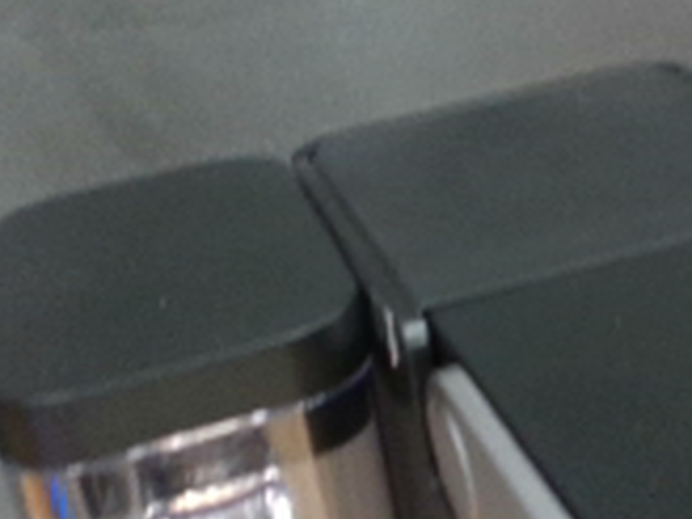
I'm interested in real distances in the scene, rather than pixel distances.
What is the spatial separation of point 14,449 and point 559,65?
285 millimetres

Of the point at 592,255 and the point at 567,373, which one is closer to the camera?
the point at 567,373

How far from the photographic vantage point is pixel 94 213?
1.108ft

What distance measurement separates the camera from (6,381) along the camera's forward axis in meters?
0.256

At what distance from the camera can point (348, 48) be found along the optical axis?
0.455m

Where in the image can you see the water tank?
[191, 491]

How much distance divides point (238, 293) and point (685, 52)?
268 millimetres

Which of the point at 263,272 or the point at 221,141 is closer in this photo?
the point at 263,272

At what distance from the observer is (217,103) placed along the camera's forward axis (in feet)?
1.498

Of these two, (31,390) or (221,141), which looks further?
(221,141)

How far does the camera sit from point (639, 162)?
302 mm

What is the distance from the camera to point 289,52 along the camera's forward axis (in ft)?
1.482

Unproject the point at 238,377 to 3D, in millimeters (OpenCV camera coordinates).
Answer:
(-21, 23, 252)

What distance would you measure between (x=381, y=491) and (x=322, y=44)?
0.216 m

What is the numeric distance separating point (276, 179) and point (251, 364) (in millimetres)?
94

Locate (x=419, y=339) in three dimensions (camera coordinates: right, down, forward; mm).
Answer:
(14, 15, 246)

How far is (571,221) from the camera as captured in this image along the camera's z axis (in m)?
0.277

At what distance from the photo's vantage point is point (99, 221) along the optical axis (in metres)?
0.330
